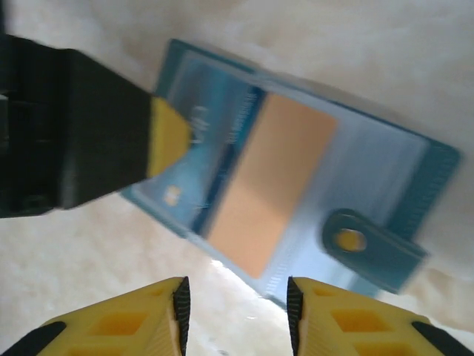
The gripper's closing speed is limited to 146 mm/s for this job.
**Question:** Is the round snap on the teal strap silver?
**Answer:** No, the round snap on the strap is gold-yellow.

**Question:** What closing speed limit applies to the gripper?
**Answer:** 146 mm/s

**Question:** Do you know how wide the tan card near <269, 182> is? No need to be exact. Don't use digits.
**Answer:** thirty-six millimetres

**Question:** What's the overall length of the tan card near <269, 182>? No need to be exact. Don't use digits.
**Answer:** eighty-seven millimetres

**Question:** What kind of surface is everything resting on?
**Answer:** A pale beige, mottled surface

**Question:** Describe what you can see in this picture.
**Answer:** A flat, wallet-like item with teal edges lies open on a pale mottled surface, with a tan rectangle, a blue panel and a strap with a round snap. A black object with a yellow tip reaches in from the left. Two yellow-orange gripper fingers with black tips show at the bottom.

